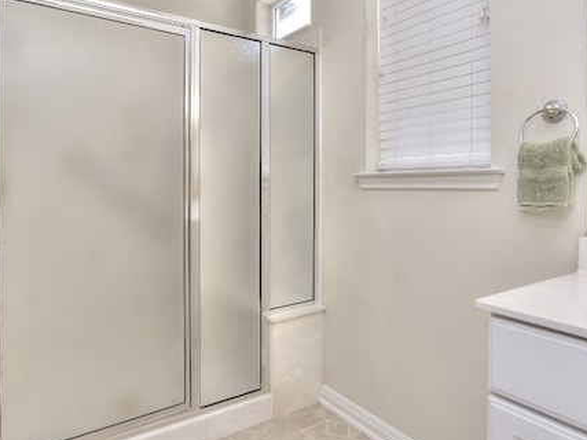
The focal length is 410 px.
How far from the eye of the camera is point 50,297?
149 centimetres

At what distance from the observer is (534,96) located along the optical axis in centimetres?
133

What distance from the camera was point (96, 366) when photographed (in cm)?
162

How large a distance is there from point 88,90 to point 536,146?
1576mm

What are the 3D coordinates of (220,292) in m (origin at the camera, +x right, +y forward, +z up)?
(-0.35, 1.92, -0.34)

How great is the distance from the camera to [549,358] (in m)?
0.86

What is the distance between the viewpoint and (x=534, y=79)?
133 cm

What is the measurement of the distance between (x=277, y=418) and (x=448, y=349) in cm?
96

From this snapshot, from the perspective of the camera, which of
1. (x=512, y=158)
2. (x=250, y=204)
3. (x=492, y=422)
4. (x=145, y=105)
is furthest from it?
(x=250, y=204)

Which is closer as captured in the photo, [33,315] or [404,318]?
[33,315]

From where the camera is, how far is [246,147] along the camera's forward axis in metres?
1.95

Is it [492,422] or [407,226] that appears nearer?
[492,422]

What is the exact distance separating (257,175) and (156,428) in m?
1.22

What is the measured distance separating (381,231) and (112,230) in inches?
45.6

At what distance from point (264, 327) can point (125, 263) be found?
777 mm

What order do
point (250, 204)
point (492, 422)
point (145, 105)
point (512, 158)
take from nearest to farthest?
point (492, 422) < point (512, 158) < point (145, 105) < point (250, 204)

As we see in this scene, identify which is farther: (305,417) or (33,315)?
(305,417)

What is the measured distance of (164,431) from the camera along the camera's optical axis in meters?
1.76

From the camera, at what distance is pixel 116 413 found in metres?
1.68

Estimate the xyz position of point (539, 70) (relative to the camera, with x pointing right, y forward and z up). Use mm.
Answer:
(777, 1314, 475)

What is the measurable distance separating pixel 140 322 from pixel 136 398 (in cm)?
32

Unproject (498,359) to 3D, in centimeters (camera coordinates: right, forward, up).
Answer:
(45, 95, -31)

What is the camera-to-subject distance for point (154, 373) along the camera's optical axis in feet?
5.78
